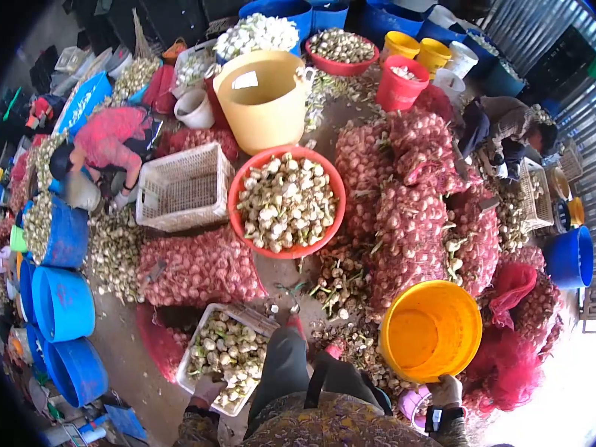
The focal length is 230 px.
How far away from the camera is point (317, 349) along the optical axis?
1072 millimetres

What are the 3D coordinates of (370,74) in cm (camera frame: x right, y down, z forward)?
(53.3, -115.7, 143.0)

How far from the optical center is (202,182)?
1.286 meters

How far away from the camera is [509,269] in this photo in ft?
2.986

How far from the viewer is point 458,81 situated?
1.218 metres

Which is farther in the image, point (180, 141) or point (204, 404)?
point (180, 141)

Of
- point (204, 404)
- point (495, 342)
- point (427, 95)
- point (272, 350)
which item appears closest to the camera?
point (204, 404)

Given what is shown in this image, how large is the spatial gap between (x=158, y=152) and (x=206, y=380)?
4.894ft

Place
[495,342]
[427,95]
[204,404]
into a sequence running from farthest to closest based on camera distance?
1. [427,95]
2. [495,342]
3. [204,404]

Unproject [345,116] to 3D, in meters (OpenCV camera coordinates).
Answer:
(0.299, -0.706, 1.368)

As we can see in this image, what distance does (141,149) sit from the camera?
1.148 metres

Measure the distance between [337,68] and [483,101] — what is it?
103.0 cm

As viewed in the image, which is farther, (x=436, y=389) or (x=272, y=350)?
(x=272, y=350)

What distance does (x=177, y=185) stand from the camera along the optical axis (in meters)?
1.281

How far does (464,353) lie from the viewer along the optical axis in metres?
0.444

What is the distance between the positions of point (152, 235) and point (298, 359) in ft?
3.782

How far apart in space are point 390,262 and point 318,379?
2.019 ft

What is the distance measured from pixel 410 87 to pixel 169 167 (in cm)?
149.5

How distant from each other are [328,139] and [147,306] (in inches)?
59.78

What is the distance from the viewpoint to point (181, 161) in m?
1.096

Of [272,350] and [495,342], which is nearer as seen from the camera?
[272,350]

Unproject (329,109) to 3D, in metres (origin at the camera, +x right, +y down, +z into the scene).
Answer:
(0.194, -0.755, 1.363)

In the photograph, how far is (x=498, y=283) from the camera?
0.976m
